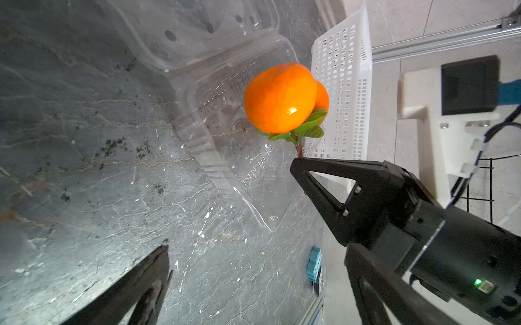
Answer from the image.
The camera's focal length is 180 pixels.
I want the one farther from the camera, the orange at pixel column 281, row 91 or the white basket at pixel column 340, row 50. white basket
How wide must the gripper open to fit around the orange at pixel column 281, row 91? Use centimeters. 6.2
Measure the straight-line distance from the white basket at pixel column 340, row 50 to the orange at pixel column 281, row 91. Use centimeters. 28.7
